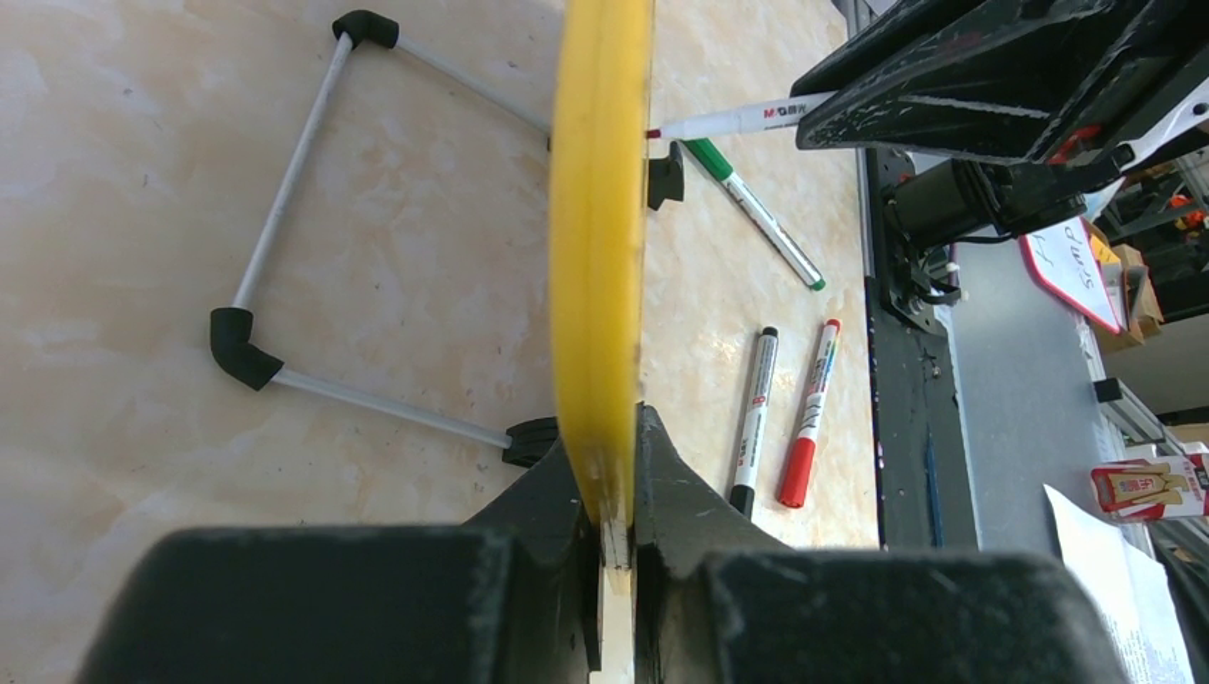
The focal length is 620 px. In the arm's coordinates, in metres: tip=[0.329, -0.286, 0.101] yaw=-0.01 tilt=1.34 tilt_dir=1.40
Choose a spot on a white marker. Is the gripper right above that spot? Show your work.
White marker: at (770, 114)
Going straight down, the gripper lands at: (466, 481)
Error right in the image ≈ 0.060 m
Error up in the image ≈ 0.123 m
Image right, in the arm's axes = (cos(yaw), sin(yaw)) = (cos(-0.01), sin(-0.01)) = (1.000, -0.010)
Image up, in the arm's axes = (-sin(yaw), cos(yaw)) = (0.010, 1.000)
Move = error right · image right + error up · image up = 0.060 · (1.000, -0.010) + 0.123 · (0.010, 1.000) = (0.061, 0.122) m
Target = tip + move = (0.329, -0.286) + (0.061, 0.122) = (0.390, -0.164) m
Length of the move = √(0.061² + 0.122²) = 0.136 m
Lined up (within 0.02 m)? 0.136 ≥ 0.02, so no
